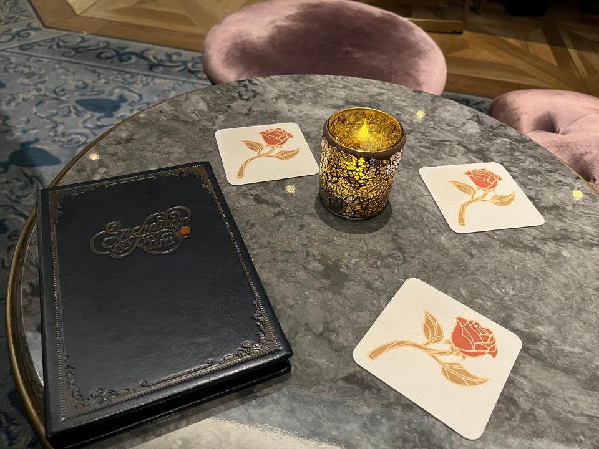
From the image, the width of the mosaic glass votive holder located at [359, 161] is estimated at 7.0 cm.
In real life, the bronze candle rim located at [362, 152] is about 7.1 cm long.
From the mosaic glass votive holder located at [359, 161] to the bronze candle rim located at [362, 152] it is 1.2 cm.
From the lens, the bronze candle rim located at [362, 152] is about 50.8 cm away.
